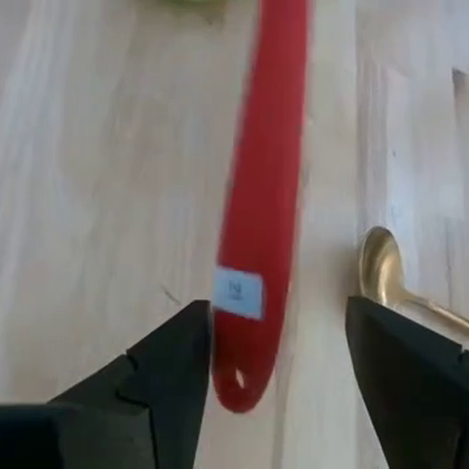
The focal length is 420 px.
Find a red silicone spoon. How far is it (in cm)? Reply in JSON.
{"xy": [252, 279], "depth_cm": 9.6}
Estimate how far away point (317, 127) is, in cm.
24.5
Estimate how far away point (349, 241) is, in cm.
23.2
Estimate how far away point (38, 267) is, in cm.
16.2
